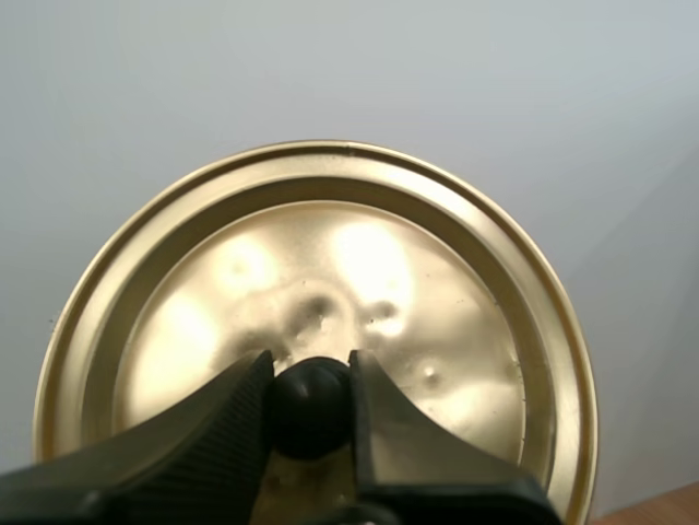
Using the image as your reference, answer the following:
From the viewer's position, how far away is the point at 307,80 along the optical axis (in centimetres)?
41.7

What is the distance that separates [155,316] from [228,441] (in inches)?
3.01

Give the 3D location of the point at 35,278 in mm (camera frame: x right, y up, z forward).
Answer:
(-301, -16, 394)

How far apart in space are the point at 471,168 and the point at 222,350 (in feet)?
1.306

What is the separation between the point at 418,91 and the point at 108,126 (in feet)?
0.995

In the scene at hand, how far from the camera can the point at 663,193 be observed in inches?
22.09

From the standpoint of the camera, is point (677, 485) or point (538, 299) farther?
point (677, 485)

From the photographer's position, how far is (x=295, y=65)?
412 mm

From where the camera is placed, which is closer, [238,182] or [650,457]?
[238,182]

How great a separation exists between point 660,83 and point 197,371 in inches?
24.77

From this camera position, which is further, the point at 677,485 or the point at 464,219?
the point at 677,485

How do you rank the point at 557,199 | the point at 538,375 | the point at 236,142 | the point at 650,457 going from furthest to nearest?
the point at 650,457 → the point at 557,199 → the point at 236,142 → the point at 538,375

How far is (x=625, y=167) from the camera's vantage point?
53.5cm

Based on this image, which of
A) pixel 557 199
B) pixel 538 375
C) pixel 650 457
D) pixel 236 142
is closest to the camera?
pixel 538 375

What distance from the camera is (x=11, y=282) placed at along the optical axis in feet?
1.281

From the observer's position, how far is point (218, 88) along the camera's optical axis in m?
0.403

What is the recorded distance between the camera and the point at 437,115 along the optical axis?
454mm

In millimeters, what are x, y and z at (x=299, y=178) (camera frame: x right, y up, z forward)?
(-20, 29, 148)

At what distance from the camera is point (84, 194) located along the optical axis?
1.282 ft

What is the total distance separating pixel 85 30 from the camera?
0.365 metres

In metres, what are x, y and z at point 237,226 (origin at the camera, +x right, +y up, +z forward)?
(-0.043, 0.012, 0.154)

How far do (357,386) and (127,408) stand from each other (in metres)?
0.090

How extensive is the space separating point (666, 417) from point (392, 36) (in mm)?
690
